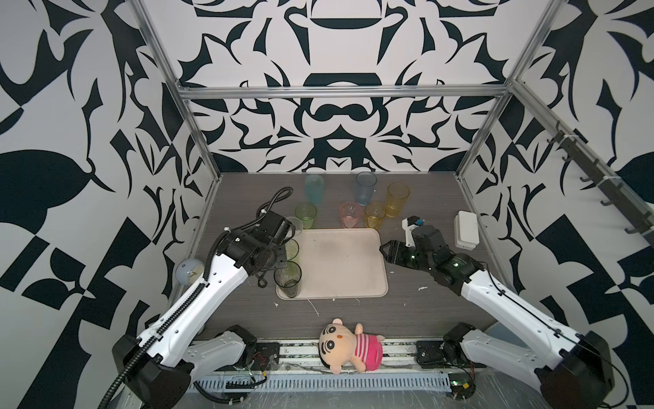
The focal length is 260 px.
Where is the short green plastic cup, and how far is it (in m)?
(306, 212), 1.046 m
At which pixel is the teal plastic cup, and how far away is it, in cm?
(314, 182), 110.1 cm
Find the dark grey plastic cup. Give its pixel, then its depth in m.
(288, 278), 0.875 m
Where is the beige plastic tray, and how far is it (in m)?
(336, 264), 0.948 m
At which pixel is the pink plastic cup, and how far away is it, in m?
(350, 212), 0.987 m
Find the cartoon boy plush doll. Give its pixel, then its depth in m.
(340, 346), 0.705 m
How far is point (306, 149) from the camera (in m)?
1.181
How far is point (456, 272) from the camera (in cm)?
55.6
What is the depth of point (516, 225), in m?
0.923
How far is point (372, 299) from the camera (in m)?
0.871
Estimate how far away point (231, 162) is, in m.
1.245
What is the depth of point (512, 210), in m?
0.943
